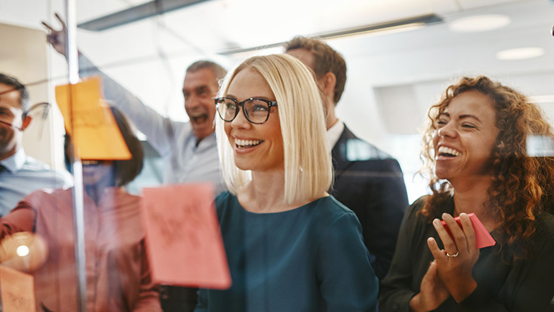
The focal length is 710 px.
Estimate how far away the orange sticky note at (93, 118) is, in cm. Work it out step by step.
Opposite edges: (82, 80), (111, 160)
True size ≈ 9.2 cm
Size in the image = sqrt((111 - 82)^2 + (160 - 80)^2) = 85 px
Distance from the camera = focal length * true size / size in the image = 710 * 9.2 / 85 = 76.8 cm
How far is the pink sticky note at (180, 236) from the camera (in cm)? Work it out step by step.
Opposite edges: (187, 183), (186, 286)
True size ≈ 10.2 cm
Size in the image = sqrt((187 - 186)^2 + (286 - 183)^2) = 103 px
Distance from the camera = focal length * true size / size in the image = 710 * 10.2 / 103 = 70.3 cm
